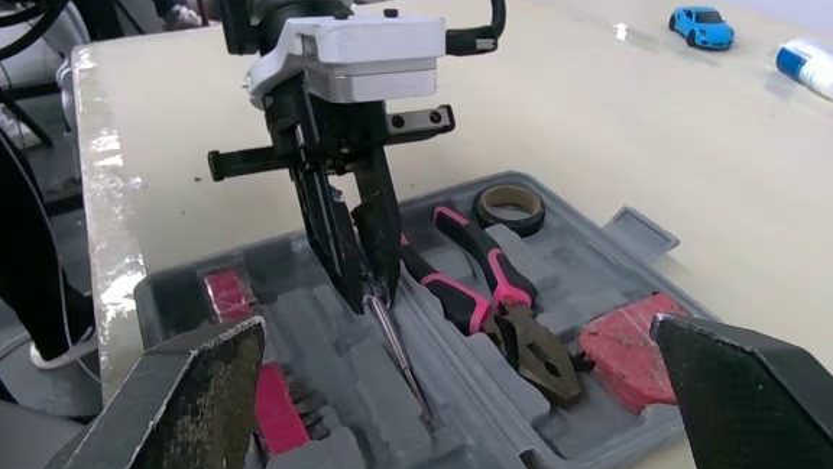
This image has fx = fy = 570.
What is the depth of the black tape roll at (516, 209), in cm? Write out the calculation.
Actual span ≈ 4.4 cm
Opposite edges: (474, 199), (544, 216)
Span in the image = √((544 - 474)² + (216 - 199)²) = 72 px
Depth = focal length · actual span / span in the image = 570 · 4.4 / 72 = 34.8 cm
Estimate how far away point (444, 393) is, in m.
0.241
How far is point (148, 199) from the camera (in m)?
0.405
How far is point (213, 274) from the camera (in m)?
0.300
